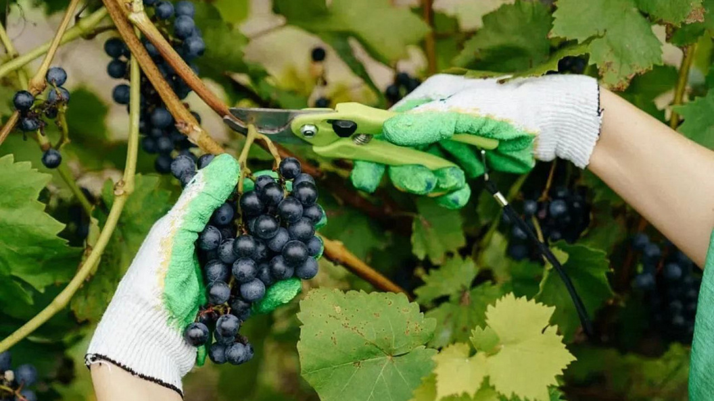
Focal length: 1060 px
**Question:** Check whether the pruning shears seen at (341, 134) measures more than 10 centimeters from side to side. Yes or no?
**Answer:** No

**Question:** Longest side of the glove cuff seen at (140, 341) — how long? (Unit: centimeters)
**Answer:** 7.3

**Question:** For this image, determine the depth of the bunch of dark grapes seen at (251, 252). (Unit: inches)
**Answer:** 29.7

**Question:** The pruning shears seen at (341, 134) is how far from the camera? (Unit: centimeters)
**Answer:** 85.4

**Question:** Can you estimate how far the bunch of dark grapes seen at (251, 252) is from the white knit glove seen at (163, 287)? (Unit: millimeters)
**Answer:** 72

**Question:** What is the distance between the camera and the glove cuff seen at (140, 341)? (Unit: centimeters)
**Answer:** 77.3

